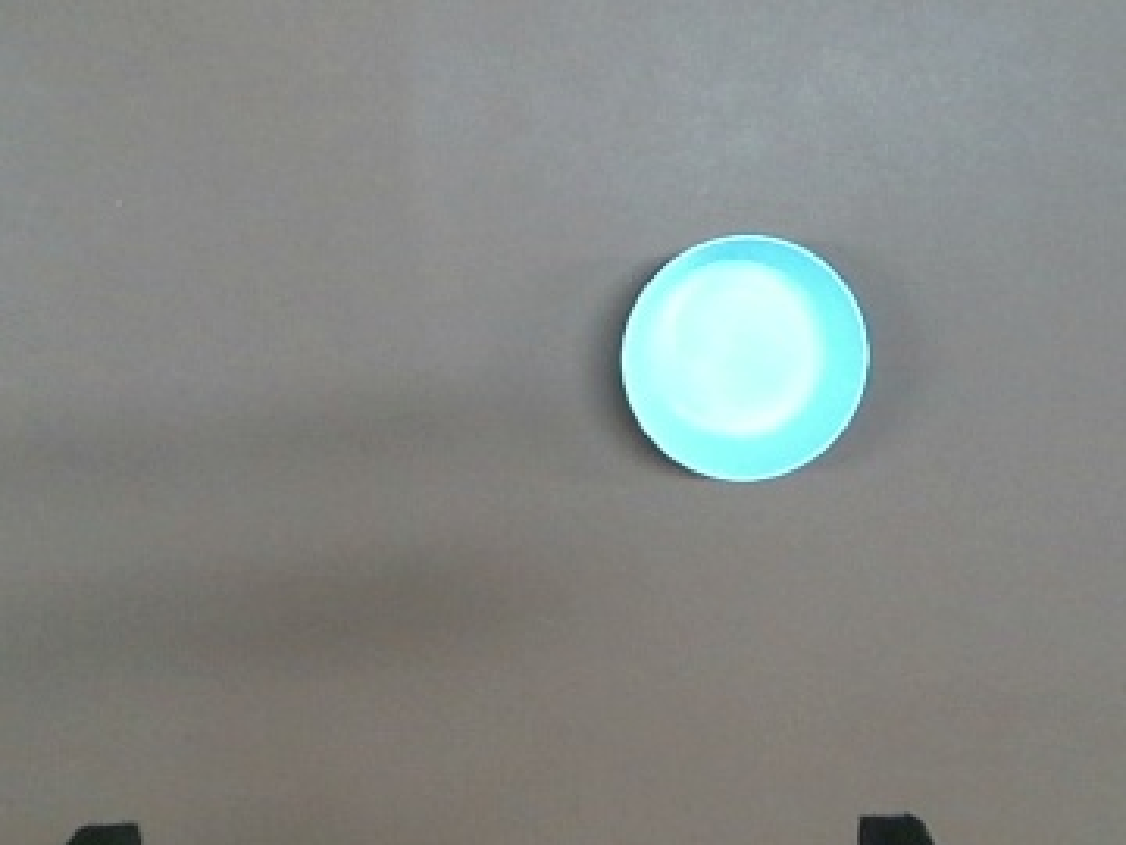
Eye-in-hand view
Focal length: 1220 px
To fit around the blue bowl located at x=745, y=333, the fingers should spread 12.3 centimetres.
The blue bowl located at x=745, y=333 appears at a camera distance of 62.4 centimetres.
